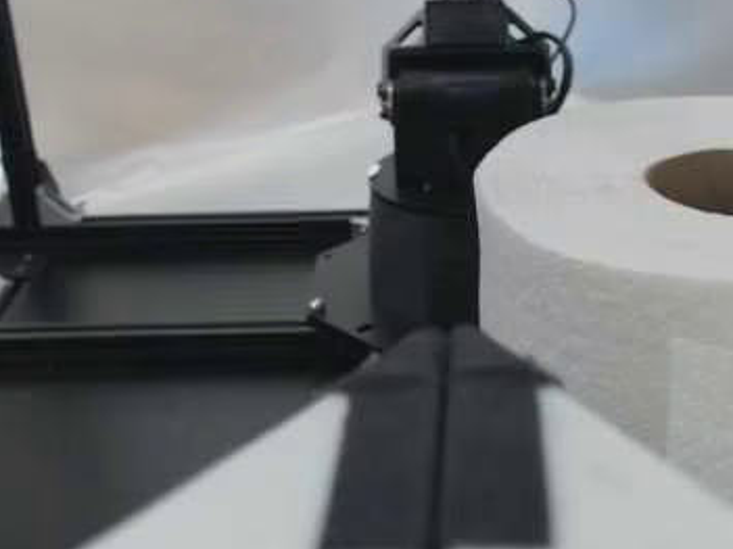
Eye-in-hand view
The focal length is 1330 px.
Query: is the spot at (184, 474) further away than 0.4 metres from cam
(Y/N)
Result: Y
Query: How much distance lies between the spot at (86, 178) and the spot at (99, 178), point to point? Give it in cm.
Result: Straight line: 1.0 centimetres.
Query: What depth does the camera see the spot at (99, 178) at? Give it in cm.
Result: Around 111.5 centimetres.
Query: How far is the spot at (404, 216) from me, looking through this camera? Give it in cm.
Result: 82.2 centimetres from the camera.
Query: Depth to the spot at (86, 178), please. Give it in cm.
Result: Depth: 111.2 centimetres.
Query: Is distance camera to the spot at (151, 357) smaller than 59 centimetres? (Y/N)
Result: N
